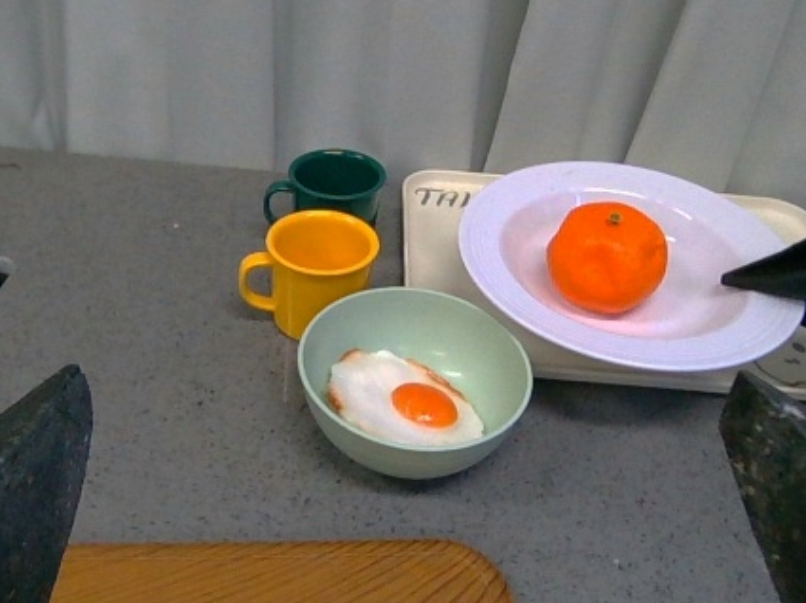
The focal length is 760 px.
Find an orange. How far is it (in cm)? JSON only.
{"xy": [607, 255], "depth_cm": 46.6}
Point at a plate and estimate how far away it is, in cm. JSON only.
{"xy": [696, 325], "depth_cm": 45.5}
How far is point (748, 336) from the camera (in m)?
0.420
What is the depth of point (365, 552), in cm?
38.4
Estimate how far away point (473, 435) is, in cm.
43.7
